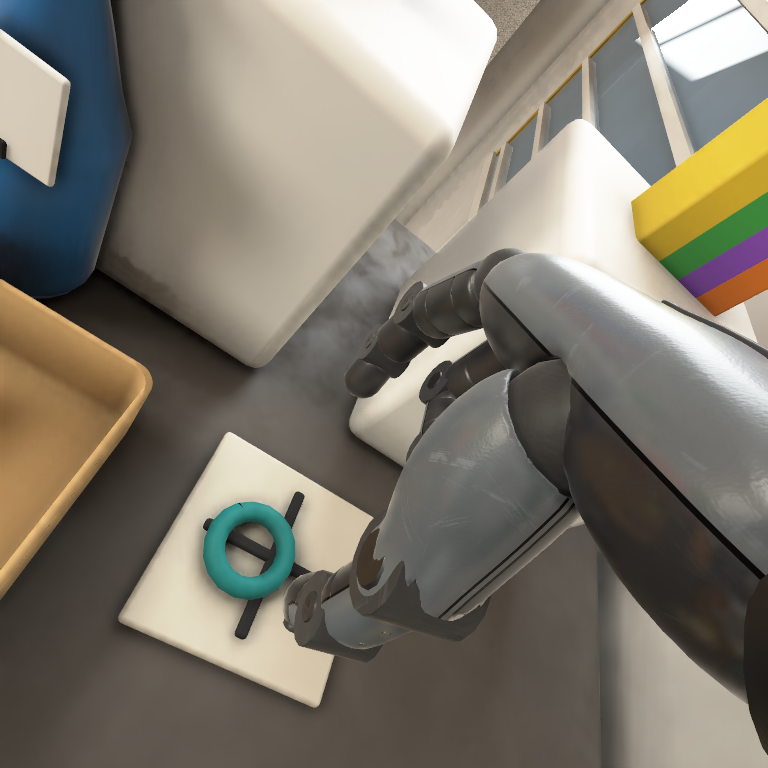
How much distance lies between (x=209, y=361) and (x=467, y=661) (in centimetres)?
22.9

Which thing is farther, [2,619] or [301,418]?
[301,418]

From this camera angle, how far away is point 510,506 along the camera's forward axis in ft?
0.28

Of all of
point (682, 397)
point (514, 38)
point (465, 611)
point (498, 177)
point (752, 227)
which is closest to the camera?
point (682, 397)

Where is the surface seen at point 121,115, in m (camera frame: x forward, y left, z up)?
(0.194, 0.100, 0.102)

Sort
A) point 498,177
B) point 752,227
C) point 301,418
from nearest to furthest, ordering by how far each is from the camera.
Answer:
point 752,227
point 301,418
point 498,177

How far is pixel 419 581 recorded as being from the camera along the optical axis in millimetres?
97

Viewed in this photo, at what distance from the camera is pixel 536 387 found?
0.282 feet

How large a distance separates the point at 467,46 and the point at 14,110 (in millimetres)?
180

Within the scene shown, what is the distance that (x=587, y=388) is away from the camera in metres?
0.08

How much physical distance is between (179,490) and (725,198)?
0.924 ft

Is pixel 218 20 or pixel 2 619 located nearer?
pixel 218 20

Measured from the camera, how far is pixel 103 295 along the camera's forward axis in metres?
0.27

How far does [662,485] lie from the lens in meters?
0.06

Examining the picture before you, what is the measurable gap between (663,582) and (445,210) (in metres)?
1.90

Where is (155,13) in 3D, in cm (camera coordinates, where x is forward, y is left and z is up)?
(17.0, 7.6, 12.3)

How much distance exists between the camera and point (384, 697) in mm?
260

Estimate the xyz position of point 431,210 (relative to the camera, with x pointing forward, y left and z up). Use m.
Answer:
(2.055, -0.191, 0.699)

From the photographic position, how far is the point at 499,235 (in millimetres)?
283

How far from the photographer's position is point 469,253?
0.31 metres

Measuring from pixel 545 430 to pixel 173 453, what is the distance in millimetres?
217

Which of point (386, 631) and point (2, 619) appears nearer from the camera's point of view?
point (386, 631)

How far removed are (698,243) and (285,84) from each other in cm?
19.5
